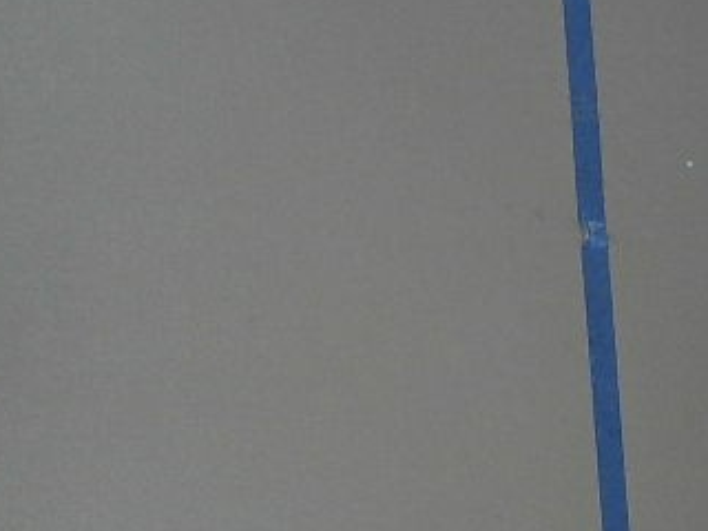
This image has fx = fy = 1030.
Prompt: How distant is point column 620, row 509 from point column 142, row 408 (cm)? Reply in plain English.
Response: Point column 142, row 408 and point column 620, row 509 sit about 18.0cm from each other.

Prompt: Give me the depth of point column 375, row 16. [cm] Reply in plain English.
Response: Point column 375, row 16 has a depth from the camera of 38.8cm.

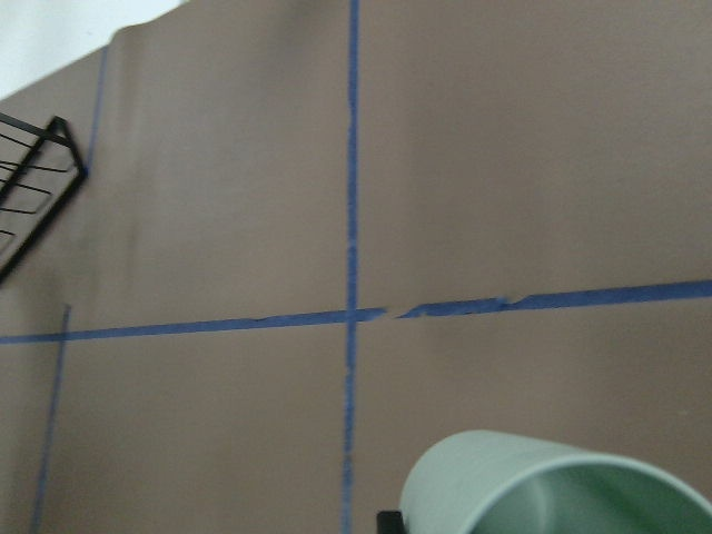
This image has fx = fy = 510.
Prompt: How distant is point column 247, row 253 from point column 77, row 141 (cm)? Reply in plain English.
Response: Point column 77, row 141 and point column 247, row 253 sit about 37.1cm from each other.

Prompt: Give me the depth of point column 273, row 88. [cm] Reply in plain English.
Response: Point column 273, row 88 has a depth from the camera of 51.5cm.

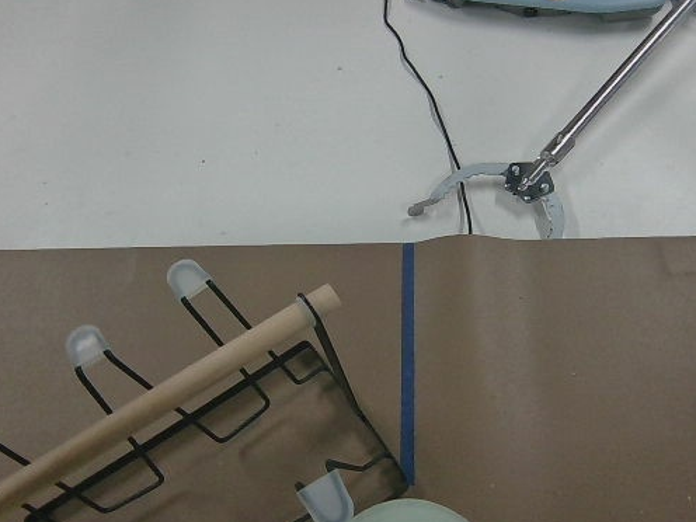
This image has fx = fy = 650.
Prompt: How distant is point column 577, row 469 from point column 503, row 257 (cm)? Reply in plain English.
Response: Point column 503, row 257 and point column 577, row 469 sit about 16.6cm from each other.

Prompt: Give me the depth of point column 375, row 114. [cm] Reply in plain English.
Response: Point column 375, row 114 has a depth from the camera of 64.9cm.

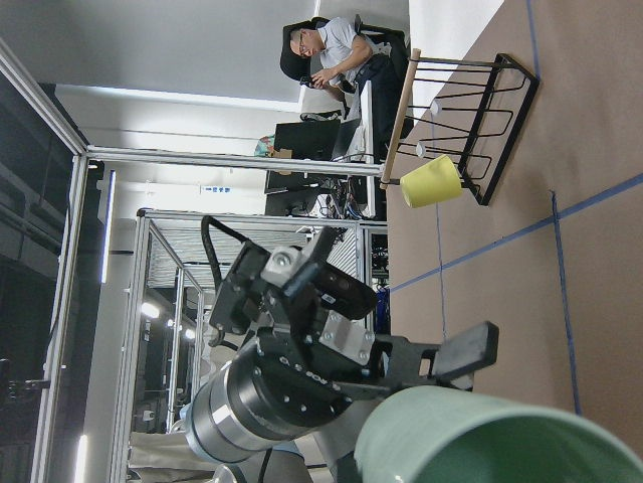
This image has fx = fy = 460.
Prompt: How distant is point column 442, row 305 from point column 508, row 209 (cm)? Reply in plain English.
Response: Point column 508, row 209 and point column 442, row 305 sit about 32.3cm from each other.

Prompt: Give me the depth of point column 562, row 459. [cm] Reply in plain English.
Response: Point column 562, row 459 has a depth from the camera of 16.3cm.

